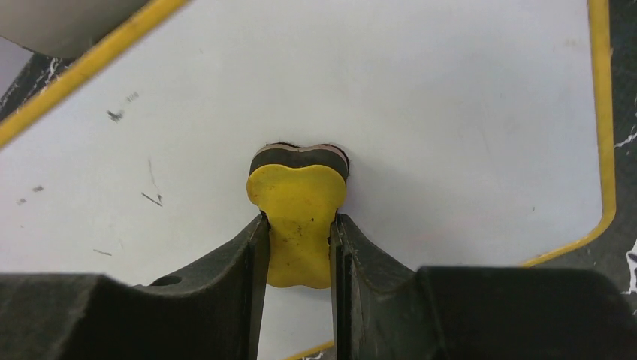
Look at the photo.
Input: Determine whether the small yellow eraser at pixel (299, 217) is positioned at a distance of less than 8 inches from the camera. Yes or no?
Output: Yes
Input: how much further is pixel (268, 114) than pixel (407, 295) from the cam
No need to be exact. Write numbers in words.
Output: Three inches
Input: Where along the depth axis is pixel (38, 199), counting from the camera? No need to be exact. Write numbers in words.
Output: Five inches
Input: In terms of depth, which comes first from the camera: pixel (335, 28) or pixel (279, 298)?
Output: Pixel (335, 28)
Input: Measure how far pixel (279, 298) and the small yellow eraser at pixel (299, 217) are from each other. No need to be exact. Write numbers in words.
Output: Three inches
